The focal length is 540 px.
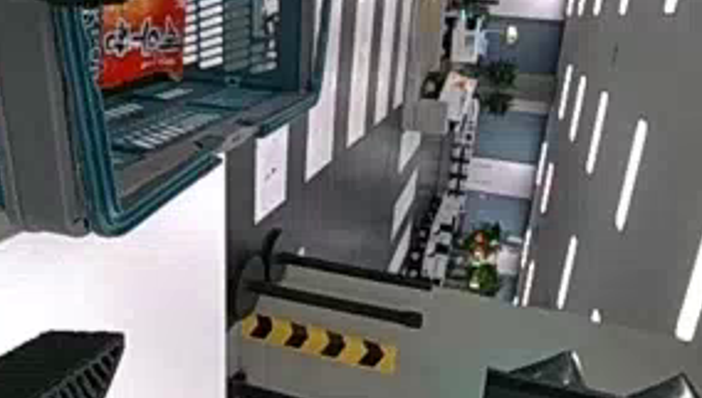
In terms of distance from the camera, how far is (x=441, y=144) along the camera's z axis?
1262.7cm

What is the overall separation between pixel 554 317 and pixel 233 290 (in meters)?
1.797

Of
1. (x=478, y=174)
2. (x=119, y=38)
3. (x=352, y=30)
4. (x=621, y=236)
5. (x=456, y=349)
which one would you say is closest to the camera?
(x=119, y=38)

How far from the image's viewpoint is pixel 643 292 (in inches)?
201.86

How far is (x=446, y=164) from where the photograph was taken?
542.12 inches

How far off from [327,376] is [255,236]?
797 mm

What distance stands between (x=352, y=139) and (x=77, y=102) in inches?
164.18

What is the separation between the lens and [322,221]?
3961 mm

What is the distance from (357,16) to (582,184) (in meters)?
6.214

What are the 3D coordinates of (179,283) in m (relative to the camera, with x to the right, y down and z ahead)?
(-0.196, 0.095, 0.610)

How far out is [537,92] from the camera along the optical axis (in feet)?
46.616

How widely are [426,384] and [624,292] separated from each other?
3.991 metres

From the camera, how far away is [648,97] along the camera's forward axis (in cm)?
590.8

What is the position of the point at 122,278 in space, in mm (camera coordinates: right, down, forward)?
(-217, 75, 504)

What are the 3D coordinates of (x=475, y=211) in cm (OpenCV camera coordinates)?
(351.5, 33.2, 1539.9)

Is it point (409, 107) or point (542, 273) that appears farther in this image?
point (542, 273)

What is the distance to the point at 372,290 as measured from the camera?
3322 mm

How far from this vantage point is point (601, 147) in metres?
7.805

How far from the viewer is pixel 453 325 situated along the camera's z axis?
116.59 inches

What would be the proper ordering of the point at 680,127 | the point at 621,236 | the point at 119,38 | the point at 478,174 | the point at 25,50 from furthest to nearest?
the point at 478,174
the point at 621,236
the point at 680,127
the point at 119,38
the point at 25,50

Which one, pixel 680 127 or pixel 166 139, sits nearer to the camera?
pixel 166 139

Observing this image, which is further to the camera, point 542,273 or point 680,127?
point 542,273

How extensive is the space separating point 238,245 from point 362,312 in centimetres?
66.6
